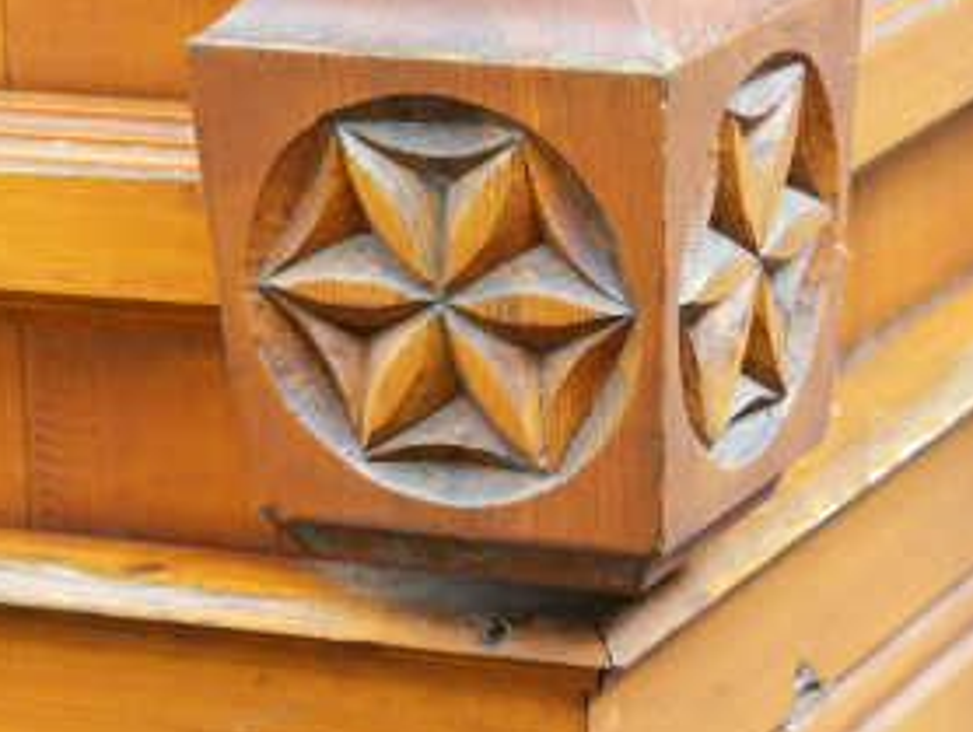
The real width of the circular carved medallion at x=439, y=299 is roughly 119 mm.
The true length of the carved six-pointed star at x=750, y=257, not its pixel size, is 111 mm.
